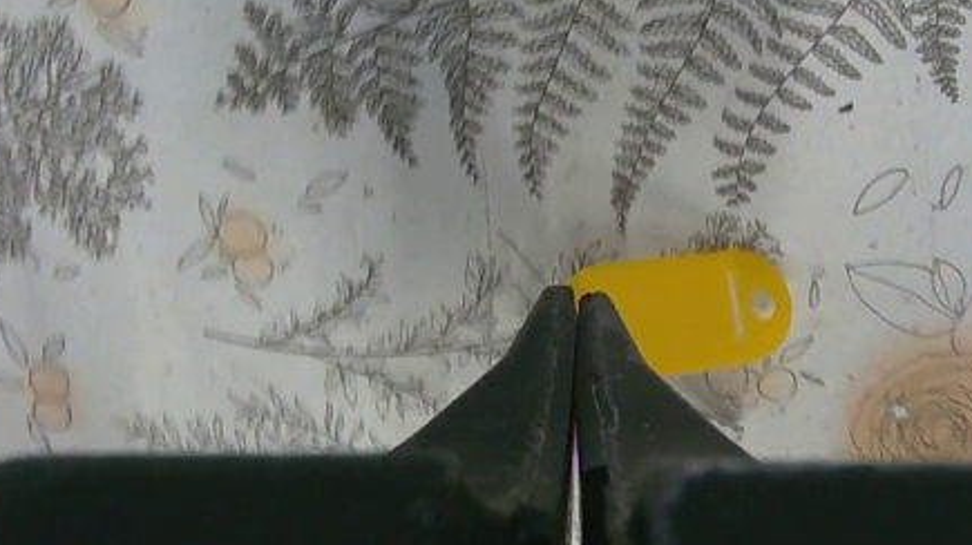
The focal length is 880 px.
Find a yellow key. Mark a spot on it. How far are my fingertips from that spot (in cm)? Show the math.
Where the fingertips would meet: at (578, 313), depth ≈ 14.9 cm
Yellow key: at (700, 311), depth ≈ 16.8 cm
Ahead = object depth − fingertip depth = 16.8 − 14.9 = 1.9 cm
Right of the fingertips ≈ 2.3 cm
Down from the fingertips ≈ 0.2 cm
Straight-line distance = √(ahead² + right² + down²) = √(1.9² + 2.3² + 0.2²) = 3.0 cm
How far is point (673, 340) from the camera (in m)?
0.168
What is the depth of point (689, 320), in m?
0.168
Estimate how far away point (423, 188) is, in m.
0.173
